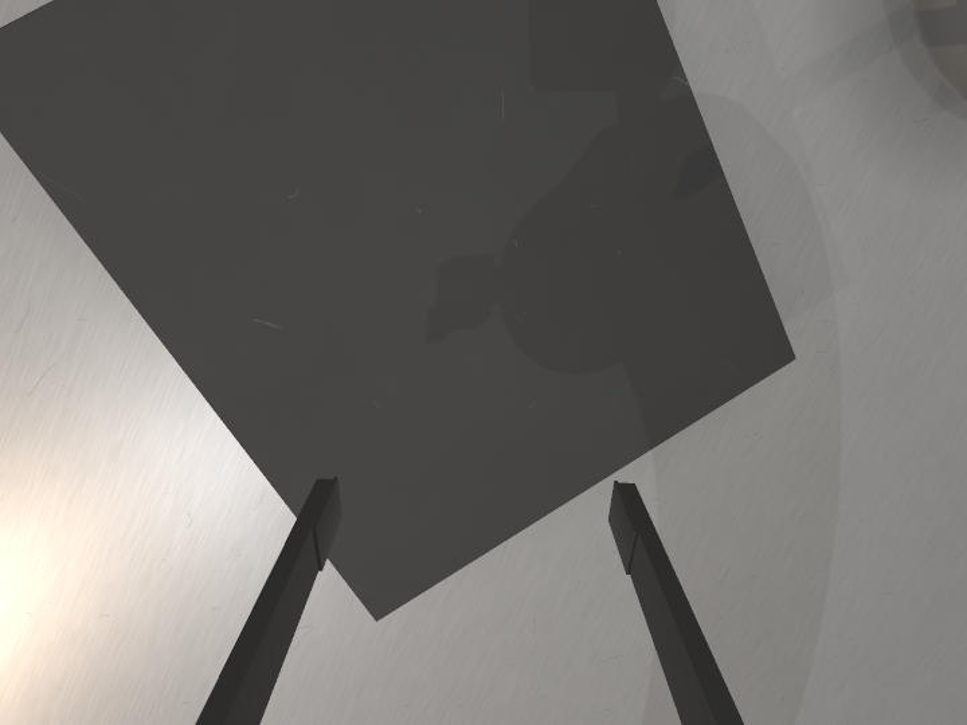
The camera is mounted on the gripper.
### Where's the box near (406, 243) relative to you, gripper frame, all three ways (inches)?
Left by 1.0 in; up by 1.6 in; forward by 3.6 in

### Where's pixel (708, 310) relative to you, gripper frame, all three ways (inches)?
Right by 3.8 in; up by 0.4 in; forward by 4.2 in

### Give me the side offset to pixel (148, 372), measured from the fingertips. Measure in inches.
Left by 5.4 in

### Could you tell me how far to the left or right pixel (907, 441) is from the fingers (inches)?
Right by 9.6 in

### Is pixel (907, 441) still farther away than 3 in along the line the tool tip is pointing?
Yes

